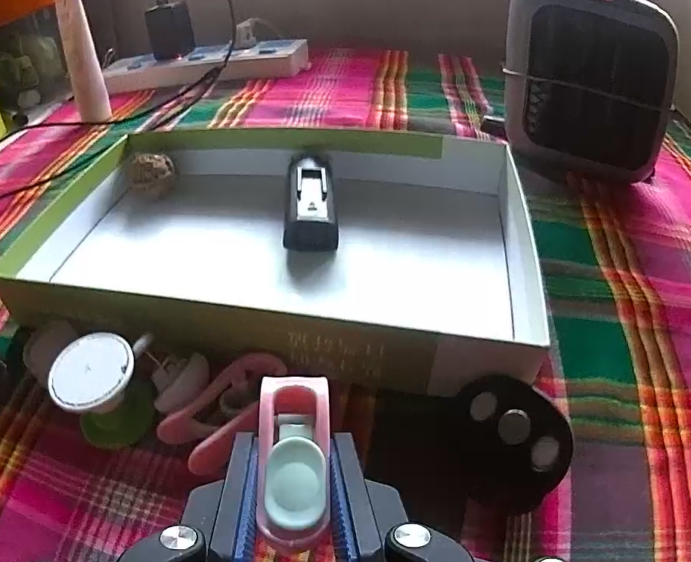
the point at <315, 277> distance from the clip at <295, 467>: 0.123 metres
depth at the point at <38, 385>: 0.172 metres
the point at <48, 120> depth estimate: 0.446 metres
